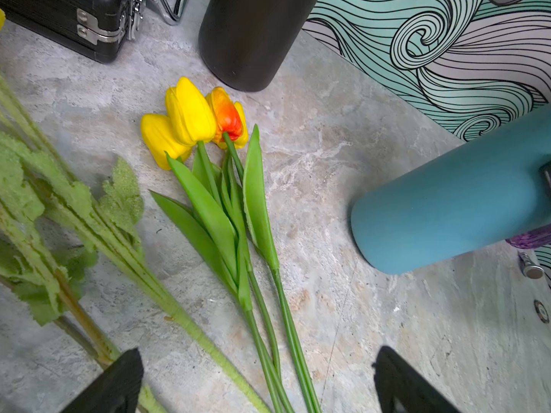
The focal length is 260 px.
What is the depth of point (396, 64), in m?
0.548
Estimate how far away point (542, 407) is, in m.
0.389
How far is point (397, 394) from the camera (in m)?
0.079
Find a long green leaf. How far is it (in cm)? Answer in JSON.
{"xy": [253, 188], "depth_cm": 22.8}
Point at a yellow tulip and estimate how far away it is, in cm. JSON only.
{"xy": [190, 112], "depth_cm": 19.2}
